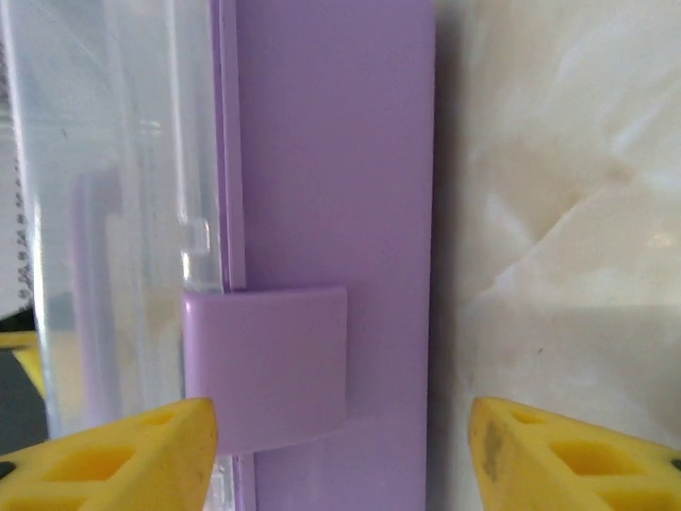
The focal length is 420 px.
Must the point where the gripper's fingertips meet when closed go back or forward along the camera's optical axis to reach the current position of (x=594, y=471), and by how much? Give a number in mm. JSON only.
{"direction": "back", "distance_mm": 22}

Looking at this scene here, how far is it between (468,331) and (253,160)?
0.095 metres

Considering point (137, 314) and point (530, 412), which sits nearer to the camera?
point (530, 412)

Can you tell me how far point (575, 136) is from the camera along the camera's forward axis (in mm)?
104

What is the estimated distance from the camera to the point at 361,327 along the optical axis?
139mm

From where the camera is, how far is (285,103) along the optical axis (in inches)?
4.72

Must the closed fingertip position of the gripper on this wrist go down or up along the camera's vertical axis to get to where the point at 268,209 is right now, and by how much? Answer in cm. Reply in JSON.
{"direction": "up", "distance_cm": 5.0}

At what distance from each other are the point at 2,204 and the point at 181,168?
0.720 m

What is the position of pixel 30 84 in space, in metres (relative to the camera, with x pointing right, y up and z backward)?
(-0.087, 0.049, -0.116)

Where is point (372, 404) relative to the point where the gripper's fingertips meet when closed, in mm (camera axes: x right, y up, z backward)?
(11, -14, -51)

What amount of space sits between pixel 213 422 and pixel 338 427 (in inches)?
2.09

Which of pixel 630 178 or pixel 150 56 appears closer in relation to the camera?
pixel 630 178

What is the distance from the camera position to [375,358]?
0.143m

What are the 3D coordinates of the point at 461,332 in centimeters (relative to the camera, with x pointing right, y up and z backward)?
(4.5, -2.7, -15.6)

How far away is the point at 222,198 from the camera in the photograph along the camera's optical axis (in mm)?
118

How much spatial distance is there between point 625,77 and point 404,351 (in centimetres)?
10.0

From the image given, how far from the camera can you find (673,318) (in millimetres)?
85

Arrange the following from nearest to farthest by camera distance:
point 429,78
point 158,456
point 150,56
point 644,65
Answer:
point 158,456
point 644,65
point 150,56
point 429,78

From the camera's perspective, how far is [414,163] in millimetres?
138

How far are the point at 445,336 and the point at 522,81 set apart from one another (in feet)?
0.312

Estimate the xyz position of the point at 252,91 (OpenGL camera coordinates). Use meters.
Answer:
(-0.025, 0.047, -0.116)

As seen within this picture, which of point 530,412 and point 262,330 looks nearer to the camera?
point 530,412

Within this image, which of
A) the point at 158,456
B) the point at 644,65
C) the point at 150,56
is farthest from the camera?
the point at 150,56

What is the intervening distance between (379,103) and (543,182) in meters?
0.054

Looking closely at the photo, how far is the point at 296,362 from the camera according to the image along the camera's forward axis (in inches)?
4.88

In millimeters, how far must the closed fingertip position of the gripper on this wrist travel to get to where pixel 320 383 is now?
35

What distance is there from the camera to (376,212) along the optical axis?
135mm
